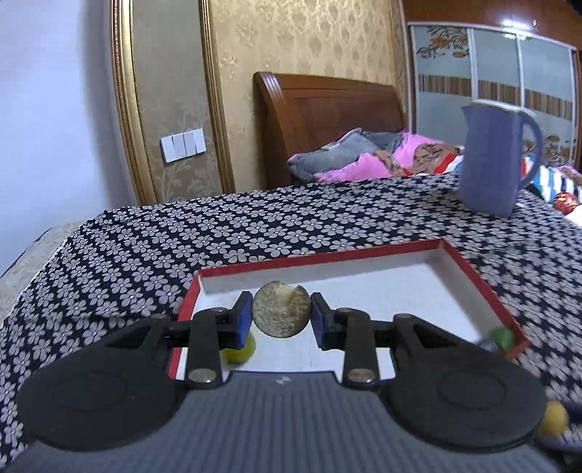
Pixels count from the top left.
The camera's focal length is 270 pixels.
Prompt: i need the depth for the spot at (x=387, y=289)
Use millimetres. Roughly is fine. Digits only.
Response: 294

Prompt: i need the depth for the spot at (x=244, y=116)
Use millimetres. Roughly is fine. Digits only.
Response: 1110

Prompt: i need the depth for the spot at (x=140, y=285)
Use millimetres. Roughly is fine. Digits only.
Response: 347

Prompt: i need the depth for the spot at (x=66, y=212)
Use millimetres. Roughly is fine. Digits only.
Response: 680

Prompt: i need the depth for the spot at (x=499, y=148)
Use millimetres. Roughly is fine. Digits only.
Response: 390

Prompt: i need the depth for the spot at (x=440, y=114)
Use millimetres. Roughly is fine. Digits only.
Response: 2801

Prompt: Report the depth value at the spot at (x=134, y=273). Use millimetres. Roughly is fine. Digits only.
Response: 371

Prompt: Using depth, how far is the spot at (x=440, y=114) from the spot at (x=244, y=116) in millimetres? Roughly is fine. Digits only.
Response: 2931

